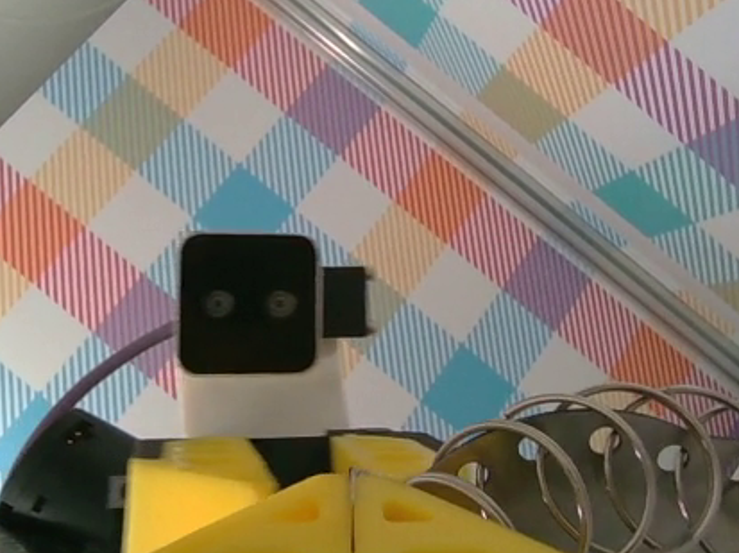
<question>The spot at pixel <267, 174> vs the spot at pixel <369, 442>, which is nearer the lens?</question>
<answer>spot at pixel <369, 442></answer>
<question>Is the spot at pixel <709, 353> less than 50 cm from the camera?</question>
<answer>no</answer>
<question>Which is more close to camera, the spot at pixel <27, 321> or the spot at pixel <641, 97>?</question>
<answer>spot at pixel <641, 97></answer>
<question>Next, the distance between the spot at pixel <27, 321> and the spot at pixel <369, 442>. Answer in cm.</question>
<answer>71.5</answer>
<question>Is the spot at pixel <550, 321> or the spot at pixel <421, 541> the nearer one?</question>
<answer>spot at pixel <421, 541></answer>
